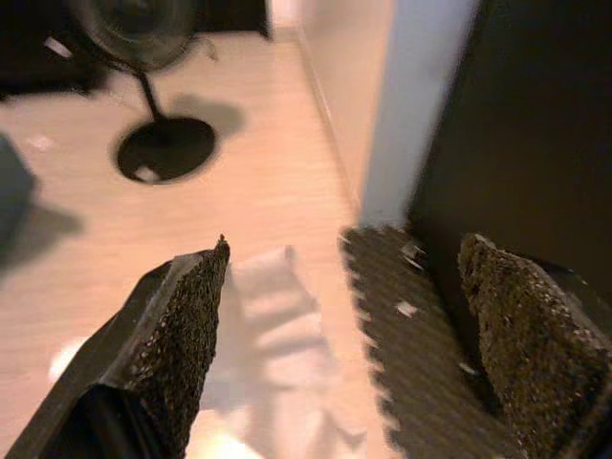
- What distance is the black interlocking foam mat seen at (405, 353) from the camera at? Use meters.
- 0.811m
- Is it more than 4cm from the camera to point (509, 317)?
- Yes
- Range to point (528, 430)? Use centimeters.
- 7.4cm
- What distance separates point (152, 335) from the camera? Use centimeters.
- 6.6cm
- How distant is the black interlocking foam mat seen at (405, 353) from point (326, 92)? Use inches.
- 30.4in
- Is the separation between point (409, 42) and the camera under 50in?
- Yes
